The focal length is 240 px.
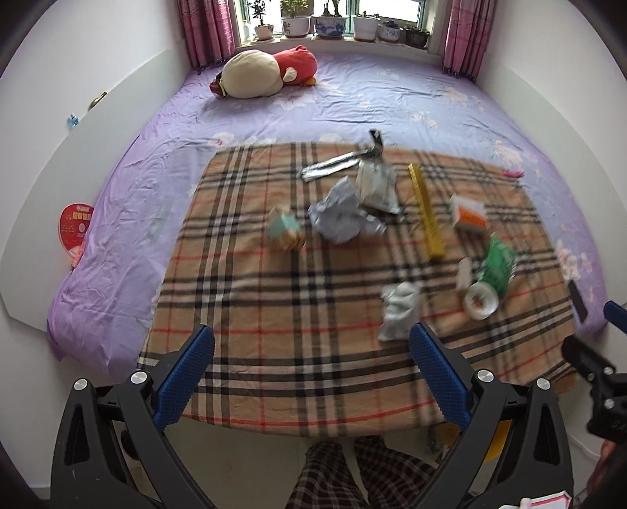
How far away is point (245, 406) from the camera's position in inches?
7.00

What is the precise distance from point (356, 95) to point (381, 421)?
124.9 centimetres

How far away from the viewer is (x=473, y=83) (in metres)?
1.179

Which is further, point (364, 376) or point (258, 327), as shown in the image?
point (258, 327)

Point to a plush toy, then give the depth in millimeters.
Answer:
[266,72], 871 millimeters

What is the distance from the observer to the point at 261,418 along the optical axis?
172 millimetres

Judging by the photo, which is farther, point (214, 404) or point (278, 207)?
point (278, 207)

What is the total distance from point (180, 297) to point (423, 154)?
413 mm

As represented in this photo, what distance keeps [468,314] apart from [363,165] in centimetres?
22.6

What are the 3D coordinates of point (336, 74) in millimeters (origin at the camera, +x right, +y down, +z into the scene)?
(143, -1085, 1118)

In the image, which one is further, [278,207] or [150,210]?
[150,210]

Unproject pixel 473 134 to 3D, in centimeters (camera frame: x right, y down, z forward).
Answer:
(77.3, -59.1, 84.9)

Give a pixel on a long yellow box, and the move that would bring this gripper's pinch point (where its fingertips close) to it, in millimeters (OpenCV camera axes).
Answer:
(426, 211), offset (140, -91, 135)

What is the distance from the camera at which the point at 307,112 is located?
2.904 feet

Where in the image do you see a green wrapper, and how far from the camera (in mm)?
(497, 266), 228 mm

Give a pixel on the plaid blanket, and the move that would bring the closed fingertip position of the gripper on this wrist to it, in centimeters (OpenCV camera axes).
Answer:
(274, 352), offset (-3.4, 5.1, 7.3)

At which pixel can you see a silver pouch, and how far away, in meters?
(374, 181), 0.286 meters

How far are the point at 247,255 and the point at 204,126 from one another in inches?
36.21

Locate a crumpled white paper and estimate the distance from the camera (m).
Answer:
(399, 313), 0.201 m

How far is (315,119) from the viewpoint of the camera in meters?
0.847

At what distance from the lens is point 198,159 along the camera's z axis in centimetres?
71.9

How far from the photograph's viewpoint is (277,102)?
945 mm

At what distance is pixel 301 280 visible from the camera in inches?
9.43
